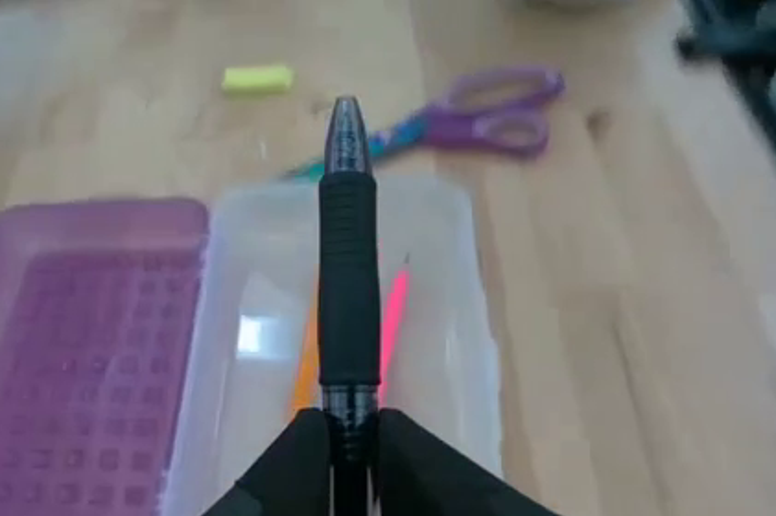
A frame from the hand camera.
**Question:** Measure the black grip at (351,282) to the purple-handled scissors at (485,117), straight line.
**Answer:** The distance is about 31.5 centimeters.

**Question:** How long is the black grip, measured along its longest visible side?
**Answer:** I'd say 3.7 centimeters.

**Question:** depth check: the black grip vs the purple-handled scissors, which is farther
**Answer:** The purple-handled scissors is more distant.

